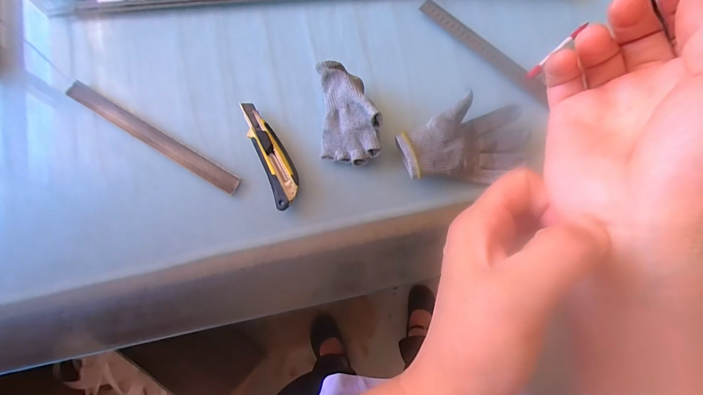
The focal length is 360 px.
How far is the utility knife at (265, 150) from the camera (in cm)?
51.8
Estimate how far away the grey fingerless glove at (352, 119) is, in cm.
50.9
